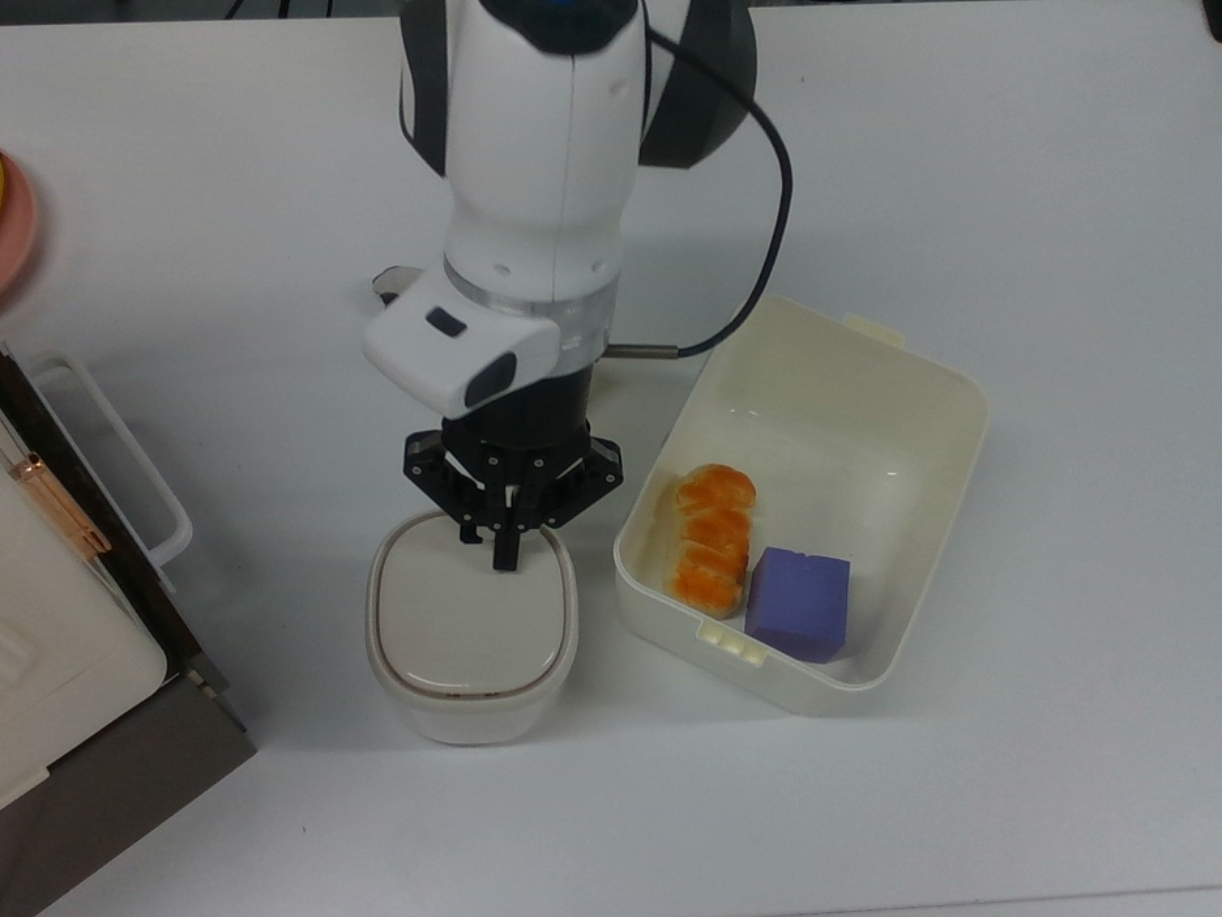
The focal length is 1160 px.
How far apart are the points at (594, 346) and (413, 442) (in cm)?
14.1
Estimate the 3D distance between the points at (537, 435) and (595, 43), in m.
0.211
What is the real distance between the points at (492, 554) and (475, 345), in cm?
20.7
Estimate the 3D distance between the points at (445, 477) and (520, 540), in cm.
6.9
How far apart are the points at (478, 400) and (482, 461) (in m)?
0.103
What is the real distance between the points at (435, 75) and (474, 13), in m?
0.058
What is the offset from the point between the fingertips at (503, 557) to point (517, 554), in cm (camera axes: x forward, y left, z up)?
-1.1, -0.9, 0.3
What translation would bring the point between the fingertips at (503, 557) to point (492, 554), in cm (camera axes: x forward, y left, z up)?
-1.8, 0.6, 0.3
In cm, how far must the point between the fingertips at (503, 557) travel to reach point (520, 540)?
2.7
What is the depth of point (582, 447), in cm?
65.2
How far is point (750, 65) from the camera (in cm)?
58.6
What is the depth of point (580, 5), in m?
0.477
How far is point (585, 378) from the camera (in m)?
0.604
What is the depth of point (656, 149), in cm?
60.1
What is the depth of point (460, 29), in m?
0.530
